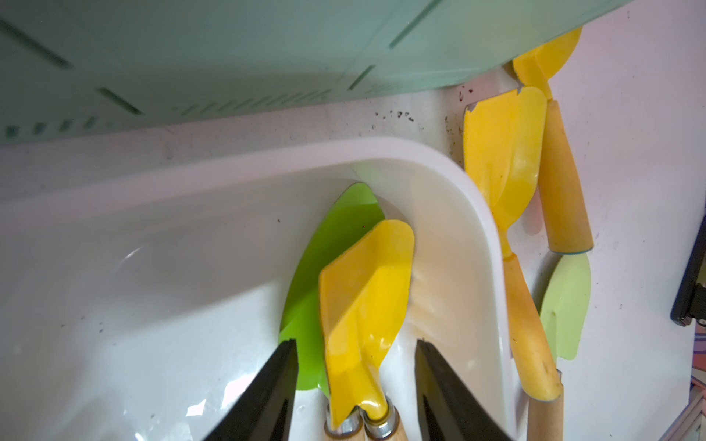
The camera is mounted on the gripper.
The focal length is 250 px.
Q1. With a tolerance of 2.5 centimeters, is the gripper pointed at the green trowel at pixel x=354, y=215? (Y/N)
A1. N

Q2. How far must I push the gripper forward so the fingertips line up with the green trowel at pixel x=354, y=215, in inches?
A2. approx. 1.7 inches

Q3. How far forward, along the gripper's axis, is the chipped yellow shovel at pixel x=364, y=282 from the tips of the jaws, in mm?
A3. approx. 25 millimeters

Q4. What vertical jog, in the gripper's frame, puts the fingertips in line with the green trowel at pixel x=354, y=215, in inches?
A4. up by 1.4 inches

